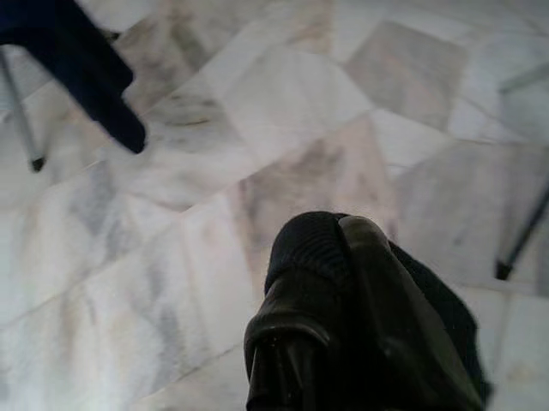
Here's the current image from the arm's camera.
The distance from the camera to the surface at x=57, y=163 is 0.902 m.
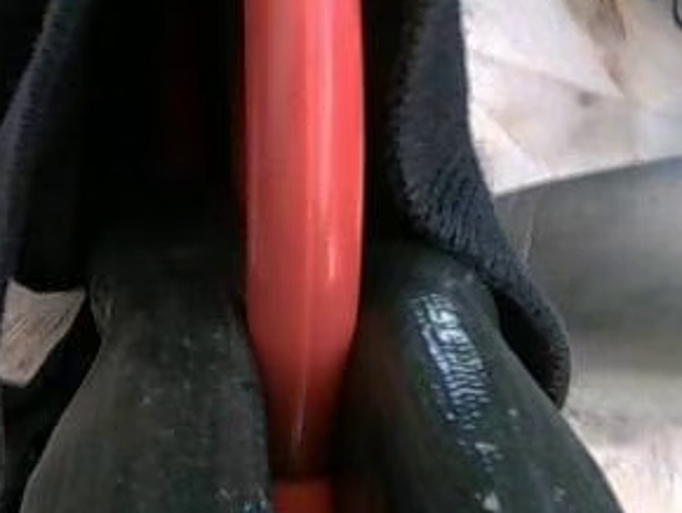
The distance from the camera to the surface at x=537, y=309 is 0.087 m.
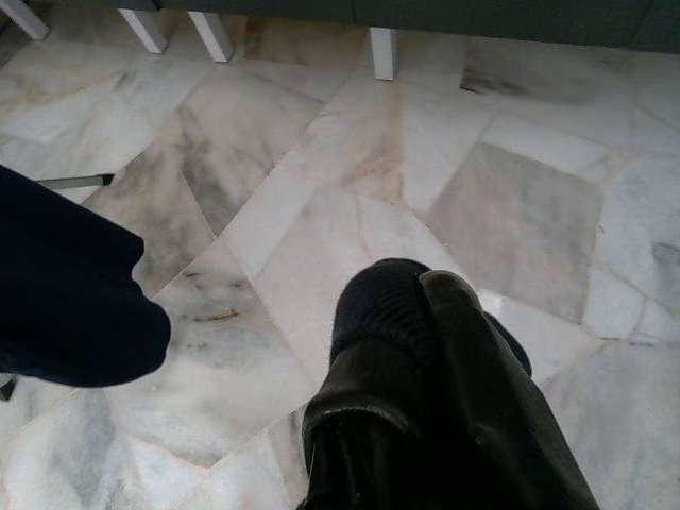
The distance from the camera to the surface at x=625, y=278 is 0.692 m.
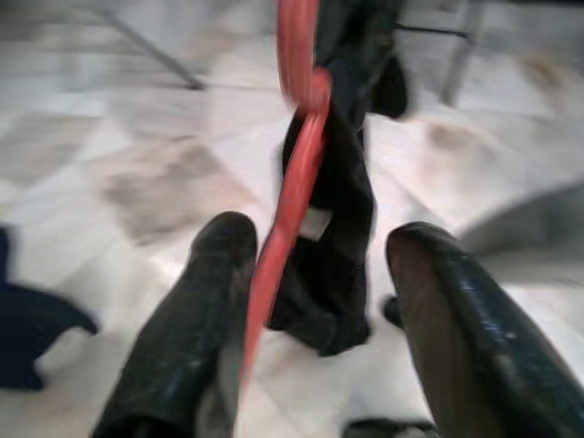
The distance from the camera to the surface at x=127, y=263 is 0.918 m.
